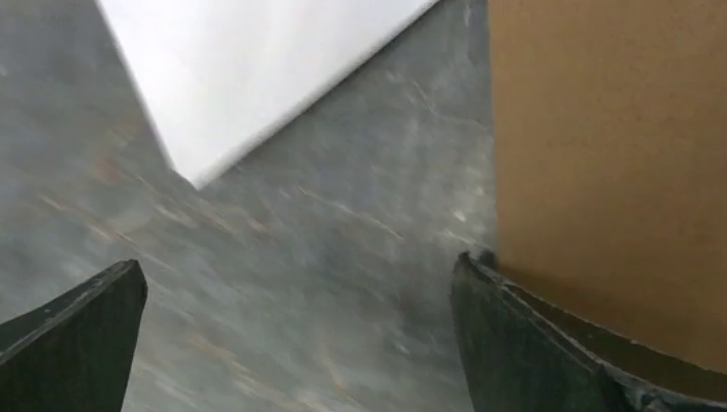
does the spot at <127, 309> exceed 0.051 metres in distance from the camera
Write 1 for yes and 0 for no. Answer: 1
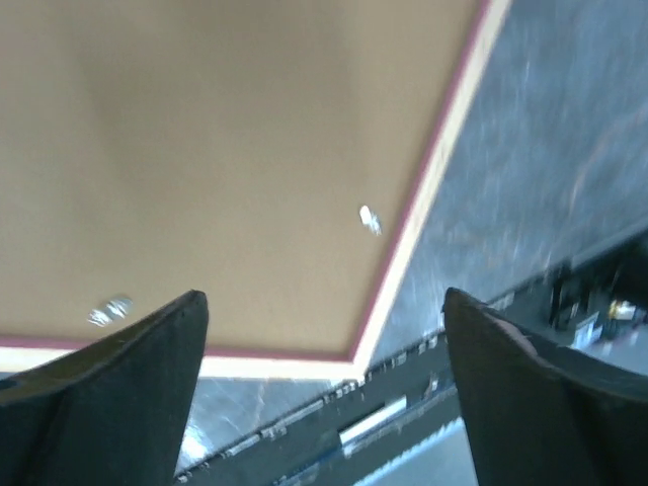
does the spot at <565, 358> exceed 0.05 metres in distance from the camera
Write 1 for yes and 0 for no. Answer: 1
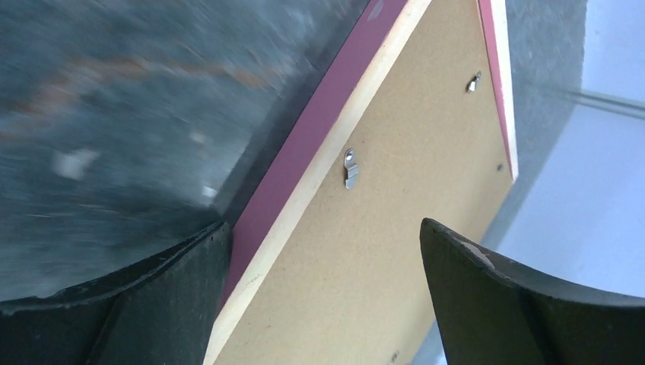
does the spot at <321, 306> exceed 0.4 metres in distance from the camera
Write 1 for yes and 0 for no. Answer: 0
